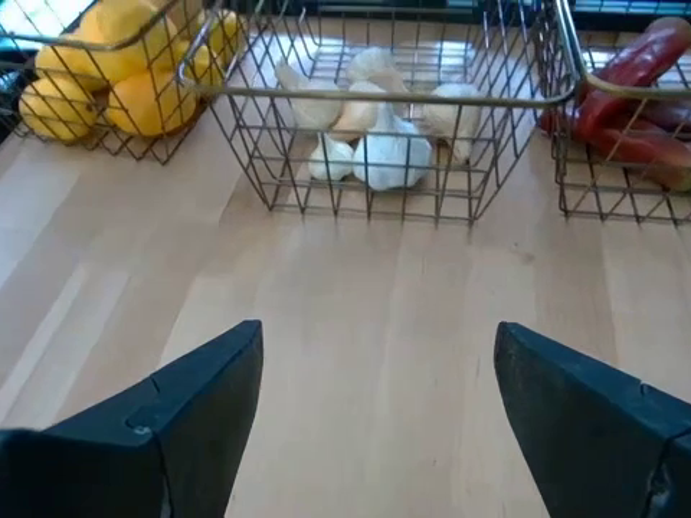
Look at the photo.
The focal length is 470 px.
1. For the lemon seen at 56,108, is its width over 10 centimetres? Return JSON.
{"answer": false}
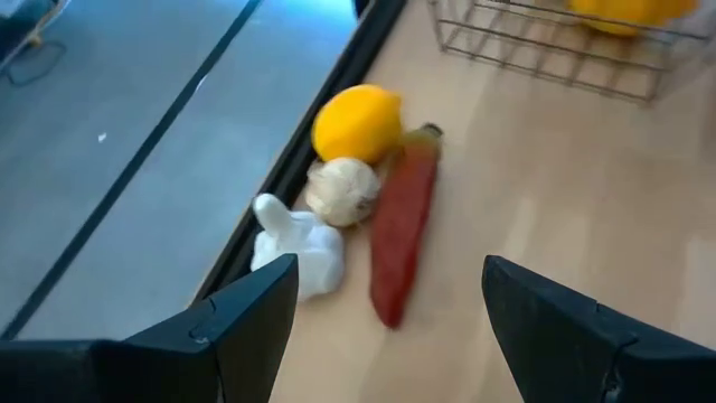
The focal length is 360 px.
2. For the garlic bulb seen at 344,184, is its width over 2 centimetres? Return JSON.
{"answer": true}
